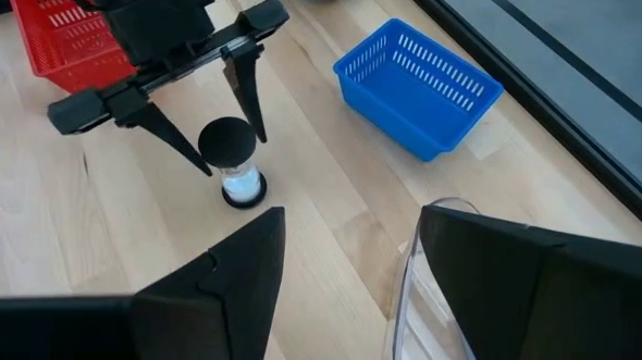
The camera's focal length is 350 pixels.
Prompt: How far do I need to slide sideways to line up with the black spool @ (235, 164), in cm? A rough figure will do. Answer in a sentence.
Response: Measured left/right from the fingertips, the black spool @ (235, 164) sits 8 cm left.

Prompt: How far ahead along the tool axis is the black spool @ (235, 164) from the TCP, in cm? A rough figure will do. Answer in a sentence.
Response: Only counting the approach direction, the black spool @ (235, 164) is forward of the fingertip plane by 16 cm.

